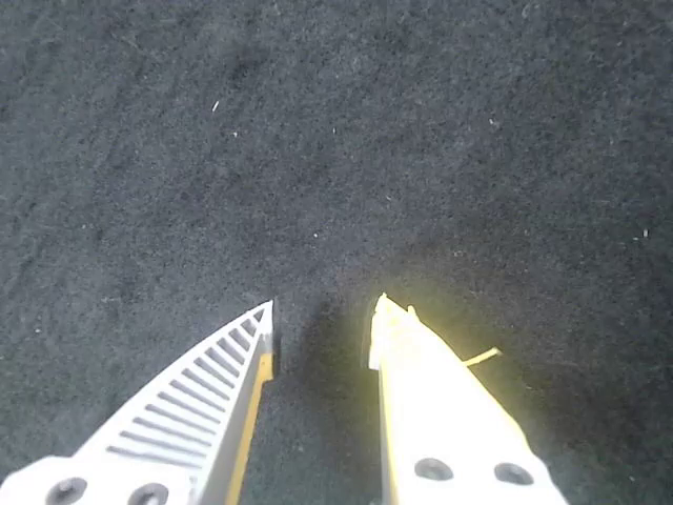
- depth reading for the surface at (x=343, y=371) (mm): 132
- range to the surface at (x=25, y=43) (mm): 157
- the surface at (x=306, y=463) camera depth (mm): 131
